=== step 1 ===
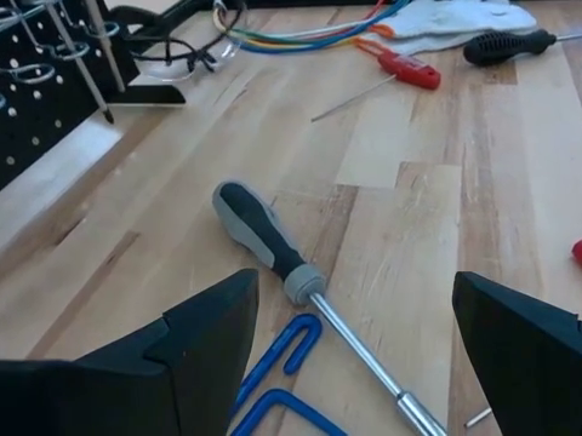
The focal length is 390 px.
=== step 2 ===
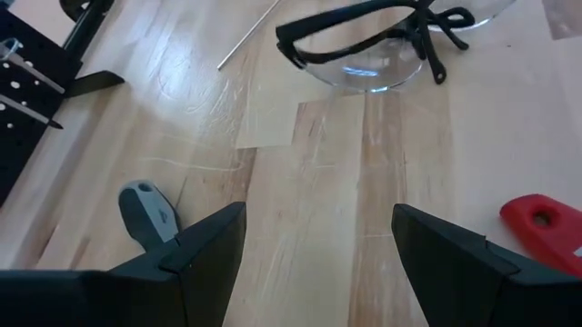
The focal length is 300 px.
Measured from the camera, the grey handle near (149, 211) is eighteen centimetres away.
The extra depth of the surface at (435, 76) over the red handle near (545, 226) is six centimetres.
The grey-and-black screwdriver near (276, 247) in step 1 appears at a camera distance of twenty-three centimetres.
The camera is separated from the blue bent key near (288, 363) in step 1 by twenty centimetres.
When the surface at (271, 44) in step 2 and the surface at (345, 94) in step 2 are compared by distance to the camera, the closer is the surface at (345, 94) in step 2.
